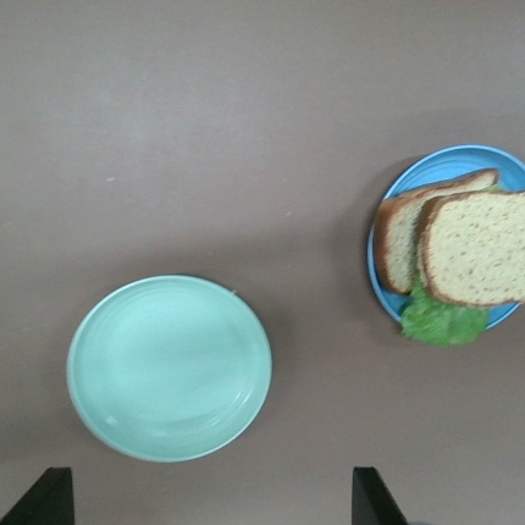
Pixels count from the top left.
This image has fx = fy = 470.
Question: How far apart are the fingertips and the blue plate at (x=462, y=159)?
Answer: 17.2 inches

Question: How far apart are the fingertips and the bread slice at (x=486, y=249)?
Answer: 14.8 inches

